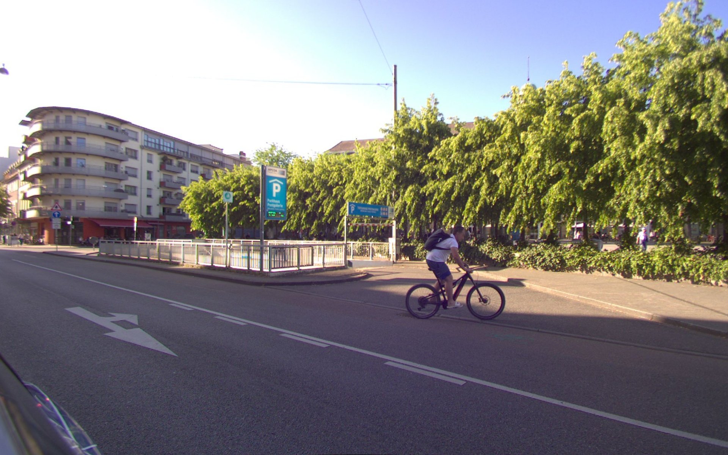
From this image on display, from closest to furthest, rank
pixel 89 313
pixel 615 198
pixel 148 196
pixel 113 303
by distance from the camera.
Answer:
pixel 89 313 → pixel 113 303 → pixel 615 198 → pixel 148 196

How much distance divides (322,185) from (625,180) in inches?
739

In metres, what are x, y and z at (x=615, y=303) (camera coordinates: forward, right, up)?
(8.21, 5.59, -1.62)

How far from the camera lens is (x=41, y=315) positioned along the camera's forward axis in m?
7.03

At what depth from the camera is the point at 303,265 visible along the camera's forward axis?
14.6 meters

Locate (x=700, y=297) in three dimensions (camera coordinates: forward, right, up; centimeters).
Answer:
(888, 803, -161)

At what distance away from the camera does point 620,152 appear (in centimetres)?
1134

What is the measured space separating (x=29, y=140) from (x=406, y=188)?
64.2 metres

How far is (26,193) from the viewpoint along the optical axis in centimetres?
5382

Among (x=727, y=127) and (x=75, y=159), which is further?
(x=75, y=159)

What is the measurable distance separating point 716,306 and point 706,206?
4.38 m

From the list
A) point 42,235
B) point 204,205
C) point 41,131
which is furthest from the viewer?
point 42,235

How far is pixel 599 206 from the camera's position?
41.7 ft

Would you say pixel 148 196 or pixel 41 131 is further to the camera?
pixel 148 196

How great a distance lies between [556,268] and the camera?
14290mm

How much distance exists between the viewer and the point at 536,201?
14.4 m

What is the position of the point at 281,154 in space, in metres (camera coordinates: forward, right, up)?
(55.02, -11.20, 10.14)

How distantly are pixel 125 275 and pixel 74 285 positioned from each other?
3.28 m

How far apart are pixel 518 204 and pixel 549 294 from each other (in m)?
5.49

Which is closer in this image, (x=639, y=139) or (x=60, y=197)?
(x=639, y=139)

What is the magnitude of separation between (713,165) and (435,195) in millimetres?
9692

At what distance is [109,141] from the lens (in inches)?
2176

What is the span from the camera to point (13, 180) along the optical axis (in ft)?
228
